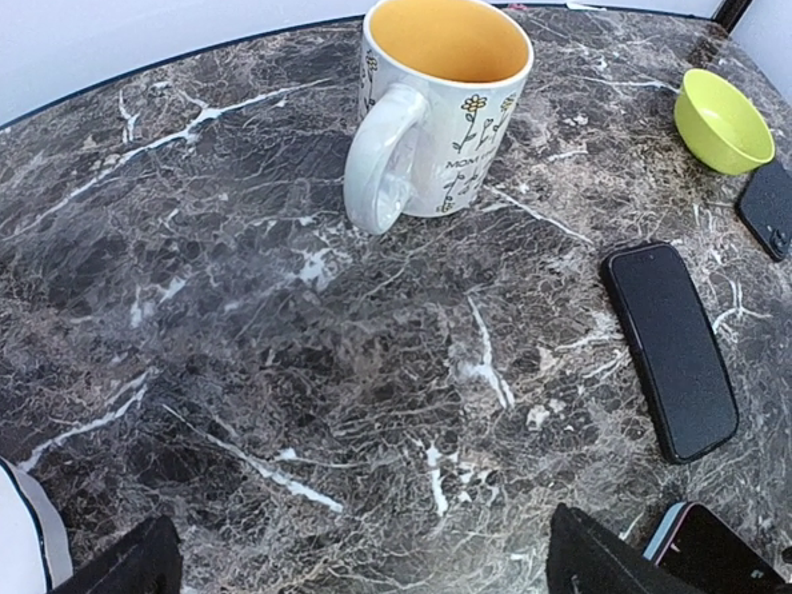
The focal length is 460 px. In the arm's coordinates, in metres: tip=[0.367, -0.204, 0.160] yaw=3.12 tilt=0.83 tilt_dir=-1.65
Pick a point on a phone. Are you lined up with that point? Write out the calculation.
Phone: pixel (654, 297)
Where the gripper would land, going straight down: (348, 512)
Error right in the picture ≈ 0.207 m
Error up in the picture ≈ 0.119 m
Picture right, in the arm's axes = (cos(yaw), sin(yaw)) = (cos(3.12), sin(3.12)) = (-1.000, 0.022)
Picture up, in the arm's axes = (-sin(yaw), cos(yaw)) = (-0.022, -1.000)
Move = error right × picture right + error up × picture up = 0.207 × (-1.000, 0.022) + 0.119 × (-0.022, -1.000) = (-0.210, -0.114) m
New position = tip + move = (0.367, -0.204) + (-0.210, -0.114) = (0.157, -0.318) m
Length of the move = √((-0.210)² + (-0.114)²) = 0.239 m
Lined up (within 0.02 m)? 0.239 ≥ 0.02, so no
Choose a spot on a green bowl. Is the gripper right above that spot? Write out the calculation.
Green bowl: pixel (722, 147)
Where the gripper would land, going straight down: (348, 512)
Error right in the picture ≈ 0.317 m
Error up in the picture ≈ 0.243 m
Picture right, in the arm's axes = (cos(yaw), sin(yaw)) = (cos(3.12), sin(3.12)) = (-1.000, 0.022)
Picture up, in the arm's axes = (-sin(yaw), cos(yaw)) = (-0.022, -1.000)
Move = error right × picture right + error up × picture up = 0.317 × (-1.000, 0.022) + 0.243 × (-0.022, -1.000) = (-0.322, -0.236) m
New position = tip + move = (0.367, -0.204) + (-0.322, -0.236) = (0.045, -0.440) m
Length of the move = √((-0.322)² + (-0.236)²) = 0.399 m
Lined up (within 0.02 m)? 0.399 ≥ 0.02, so no
